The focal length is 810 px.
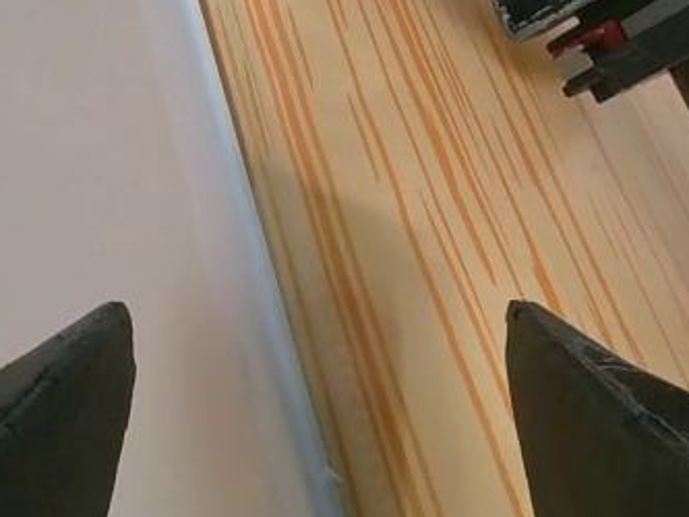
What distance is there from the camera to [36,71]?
0.720 feet

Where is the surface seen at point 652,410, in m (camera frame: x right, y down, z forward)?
(0.035, 0.017, 0.093)

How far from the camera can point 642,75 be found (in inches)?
7.85

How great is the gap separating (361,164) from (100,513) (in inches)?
3.30

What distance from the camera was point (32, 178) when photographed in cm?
22.1

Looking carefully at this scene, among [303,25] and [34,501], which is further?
[303,25]

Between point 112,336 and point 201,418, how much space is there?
0.075ft

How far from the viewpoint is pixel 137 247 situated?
16.8cm

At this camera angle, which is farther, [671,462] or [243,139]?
[243,139]

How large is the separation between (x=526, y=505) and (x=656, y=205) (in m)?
0.124

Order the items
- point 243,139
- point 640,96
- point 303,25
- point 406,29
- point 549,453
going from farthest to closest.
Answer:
point 640,96, point 406,29, point 303,25, point 243,139, point 549,453

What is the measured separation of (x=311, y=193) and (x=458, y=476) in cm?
5.9

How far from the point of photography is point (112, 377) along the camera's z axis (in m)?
0.137

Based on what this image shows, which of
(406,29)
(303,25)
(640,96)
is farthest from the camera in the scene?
(640,96)

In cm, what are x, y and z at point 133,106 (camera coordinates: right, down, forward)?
(-4.6, -3.3, 17.2)

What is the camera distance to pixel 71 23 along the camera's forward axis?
201mm

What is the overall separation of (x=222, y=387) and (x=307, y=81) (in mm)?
68

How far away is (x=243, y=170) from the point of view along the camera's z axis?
0.146 metres

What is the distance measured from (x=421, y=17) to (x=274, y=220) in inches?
3.75

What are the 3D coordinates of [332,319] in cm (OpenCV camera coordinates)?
(-0.2, 1.1, 14.3)

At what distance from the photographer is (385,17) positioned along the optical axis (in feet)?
0.662

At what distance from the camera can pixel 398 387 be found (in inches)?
5.73

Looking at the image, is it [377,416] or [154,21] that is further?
[154,21]
